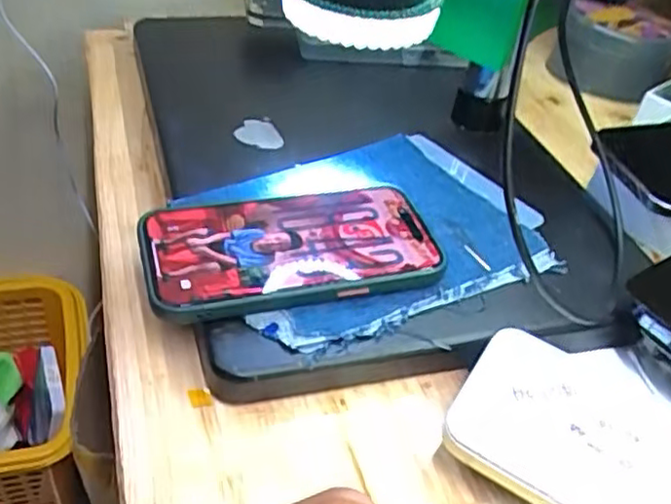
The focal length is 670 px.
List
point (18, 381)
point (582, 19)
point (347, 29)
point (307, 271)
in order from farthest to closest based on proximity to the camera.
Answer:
point (18, 381) > point (582, 19) > point (307, 271) > point (347, 29)

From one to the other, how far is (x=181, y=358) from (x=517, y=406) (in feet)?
0.510

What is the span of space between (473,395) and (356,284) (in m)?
0.075

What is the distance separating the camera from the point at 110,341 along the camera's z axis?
0.319 metres

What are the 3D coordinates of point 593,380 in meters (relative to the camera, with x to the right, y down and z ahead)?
(0.116, 0.058, 0.311)

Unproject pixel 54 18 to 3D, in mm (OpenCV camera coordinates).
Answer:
(-248, -206, 577)

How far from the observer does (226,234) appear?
333 millimetres

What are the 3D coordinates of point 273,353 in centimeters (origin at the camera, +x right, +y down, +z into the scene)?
(-2.8, 4.6, 30.1)

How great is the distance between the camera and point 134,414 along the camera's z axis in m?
0.293

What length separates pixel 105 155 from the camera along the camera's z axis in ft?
1.389

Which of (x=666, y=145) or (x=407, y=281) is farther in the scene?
(x=666, y=145)

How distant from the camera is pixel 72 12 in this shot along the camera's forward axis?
0.550 metres

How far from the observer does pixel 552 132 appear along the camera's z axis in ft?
1.716

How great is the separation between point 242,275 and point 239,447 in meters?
0.078

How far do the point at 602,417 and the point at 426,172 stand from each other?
17.1cm

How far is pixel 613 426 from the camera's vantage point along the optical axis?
289 mm

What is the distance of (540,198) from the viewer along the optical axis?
40.9 centimetres

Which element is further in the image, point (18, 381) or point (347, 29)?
point (18, 381)

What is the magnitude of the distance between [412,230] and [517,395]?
9.9cm

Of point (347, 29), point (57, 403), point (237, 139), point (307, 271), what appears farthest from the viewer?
point (57, 403)

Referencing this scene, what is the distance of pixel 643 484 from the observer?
0.272m

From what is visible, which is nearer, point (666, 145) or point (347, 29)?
point (347, 29)

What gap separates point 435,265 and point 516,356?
2.27 inches
